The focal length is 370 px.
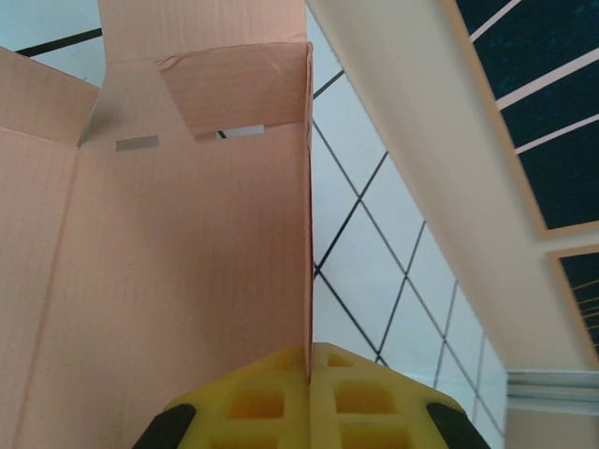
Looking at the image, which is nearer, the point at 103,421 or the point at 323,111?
the point at 103,421

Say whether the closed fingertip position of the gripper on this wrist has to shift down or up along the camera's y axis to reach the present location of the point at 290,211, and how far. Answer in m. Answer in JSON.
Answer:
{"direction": "up", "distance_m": 0.041}

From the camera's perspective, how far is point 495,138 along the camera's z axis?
392mm

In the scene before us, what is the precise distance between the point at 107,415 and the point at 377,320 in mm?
242

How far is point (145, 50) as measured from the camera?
0.512 feet

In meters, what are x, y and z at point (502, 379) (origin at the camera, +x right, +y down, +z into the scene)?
(0.293, 0.218, 0.529)

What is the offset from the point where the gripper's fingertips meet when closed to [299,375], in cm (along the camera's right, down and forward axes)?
(-0.2, -0.5, -2.0)

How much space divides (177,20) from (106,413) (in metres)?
0.156

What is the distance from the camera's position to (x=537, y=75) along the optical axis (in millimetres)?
344

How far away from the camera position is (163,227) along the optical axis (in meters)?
0.142

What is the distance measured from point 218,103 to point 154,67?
1.24 inches

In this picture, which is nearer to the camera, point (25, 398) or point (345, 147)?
point (25, 398)

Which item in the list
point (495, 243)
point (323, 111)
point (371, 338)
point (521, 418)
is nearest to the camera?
point (371, 338)

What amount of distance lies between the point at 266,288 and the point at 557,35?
1.177ft

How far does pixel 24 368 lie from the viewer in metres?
0.132

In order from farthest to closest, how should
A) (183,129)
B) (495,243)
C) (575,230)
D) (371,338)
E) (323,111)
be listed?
(495,243) → (575,230) → (323,111) → (371,338) → (183,129)

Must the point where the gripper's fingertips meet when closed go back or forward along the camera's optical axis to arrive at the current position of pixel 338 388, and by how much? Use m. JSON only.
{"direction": "back", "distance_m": 0.024}

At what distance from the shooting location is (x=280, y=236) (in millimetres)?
138

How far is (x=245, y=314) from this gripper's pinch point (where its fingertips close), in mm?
45

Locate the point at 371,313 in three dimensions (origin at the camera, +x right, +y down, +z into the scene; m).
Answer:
(0.063, 0.075, 0.322)

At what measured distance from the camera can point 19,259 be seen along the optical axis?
0.137 metres

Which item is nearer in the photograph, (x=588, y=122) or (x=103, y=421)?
(x=103, y=421)

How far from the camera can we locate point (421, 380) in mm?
360

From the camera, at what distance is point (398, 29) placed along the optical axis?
369mm

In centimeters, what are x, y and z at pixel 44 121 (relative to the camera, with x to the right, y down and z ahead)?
(-9.9, -4.2, 14.2)

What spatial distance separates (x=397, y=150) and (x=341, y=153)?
0.116 meters
